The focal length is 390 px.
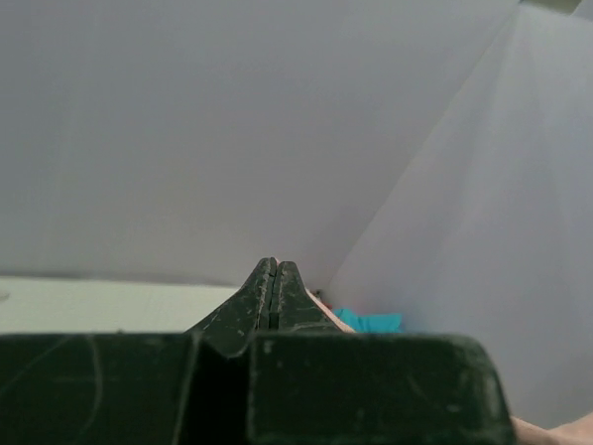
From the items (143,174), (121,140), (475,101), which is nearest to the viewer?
(121,140)

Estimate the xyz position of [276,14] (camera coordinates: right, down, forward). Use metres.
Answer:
(-0.037, -0.378, 0.705)

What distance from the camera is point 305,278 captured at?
4.046 ft

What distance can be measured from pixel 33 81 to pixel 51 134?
9.1 cm

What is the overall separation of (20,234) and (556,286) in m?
1.07

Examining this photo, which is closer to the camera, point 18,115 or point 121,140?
point 18,115

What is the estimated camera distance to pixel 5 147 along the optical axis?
0.64m

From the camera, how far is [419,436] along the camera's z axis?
3.0 centimetres

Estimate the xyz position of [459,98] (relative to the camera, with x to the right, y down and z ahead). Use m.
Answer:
(0.420, -0.318, 1.002)

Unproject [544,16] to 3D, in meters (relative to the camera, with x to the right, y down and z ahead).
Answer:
(0.552, -0.457, 0.864)

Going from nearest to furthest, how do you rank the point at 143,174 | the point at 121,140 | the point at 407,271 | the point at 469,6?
the point at 121,140 → the point at 143,174 → the point at 469,6 → the point at 407,271

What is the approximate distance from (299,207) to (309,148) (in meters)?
0.17

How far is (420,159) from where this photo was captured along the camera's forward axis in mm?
1073

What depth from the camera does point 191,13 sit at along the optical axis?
0.65m

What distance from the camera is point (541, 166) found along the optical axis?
32.82 inches

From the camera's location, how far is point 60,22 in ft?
1.89

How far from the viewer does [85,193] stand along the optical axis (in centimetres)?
75.6

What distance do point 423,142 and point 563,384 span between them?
0.65 metres

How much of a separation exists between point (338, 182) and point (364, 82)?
26.5 centimetres

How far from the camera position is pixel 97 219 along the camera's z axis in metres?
0.80

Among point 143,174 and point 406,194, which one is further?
point 406,194

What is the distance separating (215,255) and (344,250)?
0.42 metres

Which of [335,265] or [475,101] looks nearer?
[475,101]
